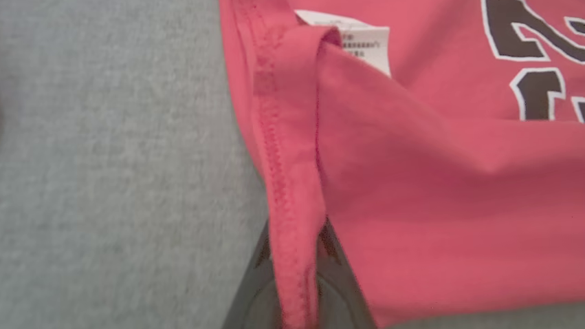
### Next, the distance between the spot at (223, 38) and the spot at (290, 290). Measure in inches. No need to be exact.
4 in

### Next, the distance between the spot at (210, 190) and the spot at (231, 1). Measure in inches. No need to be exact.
3 in

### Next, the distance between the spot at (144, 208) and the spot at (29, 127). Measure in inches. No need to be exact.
2 in

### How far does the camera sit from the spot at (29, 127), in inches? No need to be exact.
4 in

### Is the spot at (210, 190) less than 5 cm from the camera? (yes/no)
No

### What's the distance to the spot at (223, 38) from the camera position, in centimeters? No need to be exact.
13 cm

